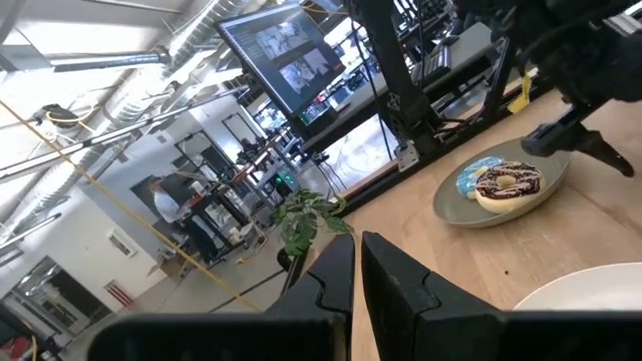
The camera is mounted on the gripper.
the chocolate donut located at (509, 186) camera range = 41.1 cm.
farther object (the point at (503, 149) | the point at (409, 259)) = The point at (503, 149).
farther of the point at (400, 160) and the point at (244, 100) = The point at (244, 100).
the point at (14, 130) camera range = 343.1 cm.
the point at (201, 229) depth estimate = 438.9 cm.
